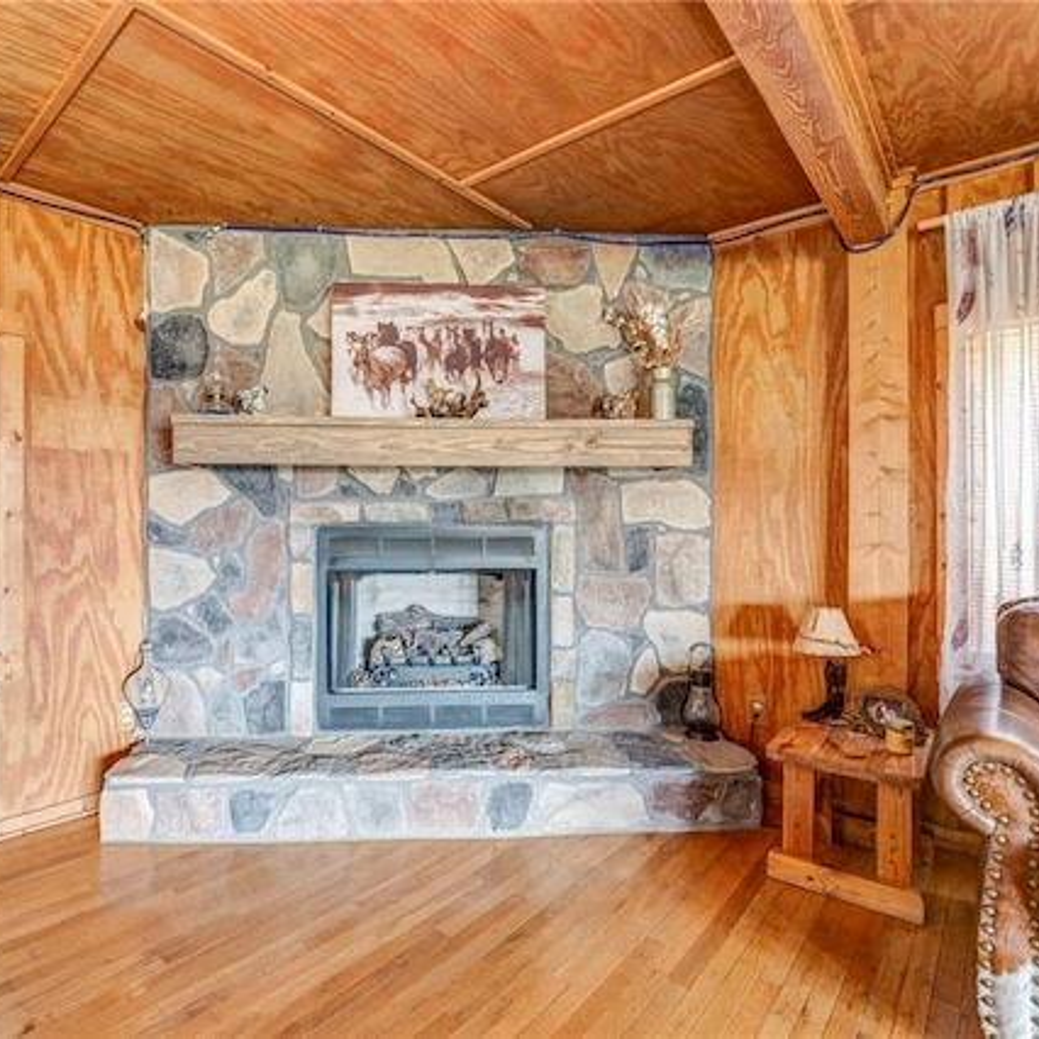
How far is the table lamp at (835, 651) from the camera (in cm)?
228.3
